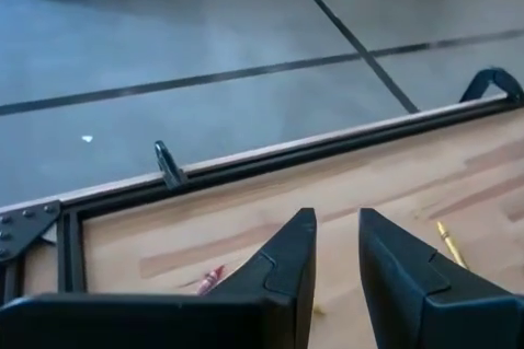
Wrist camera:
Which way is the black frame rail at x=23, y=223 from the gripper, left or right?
left
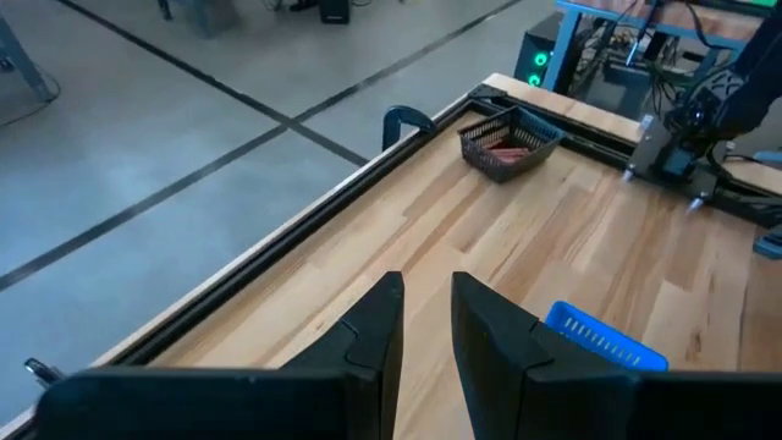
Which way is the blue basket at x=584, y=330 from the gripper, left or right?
right
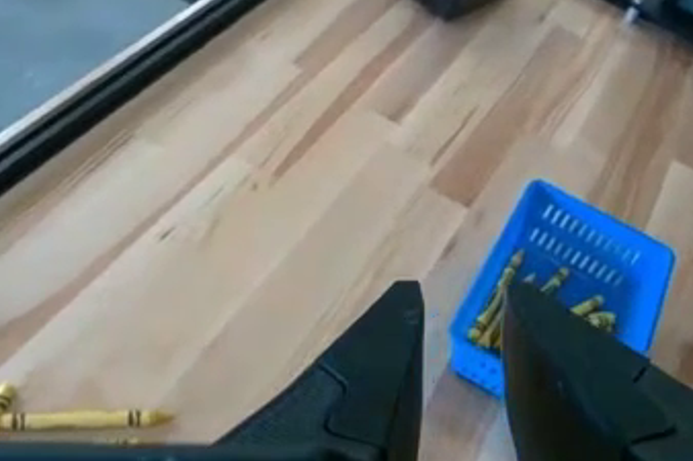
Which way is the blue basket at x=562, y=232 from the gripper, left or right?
right
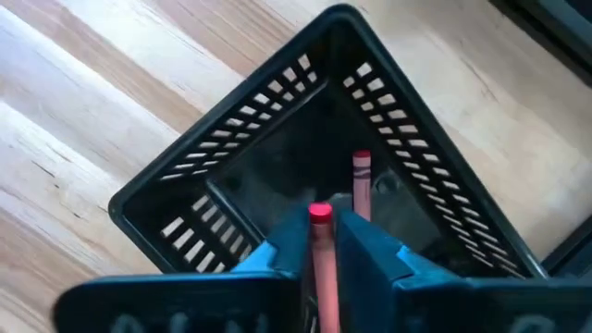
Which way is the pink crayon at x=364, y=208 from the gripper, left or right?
right
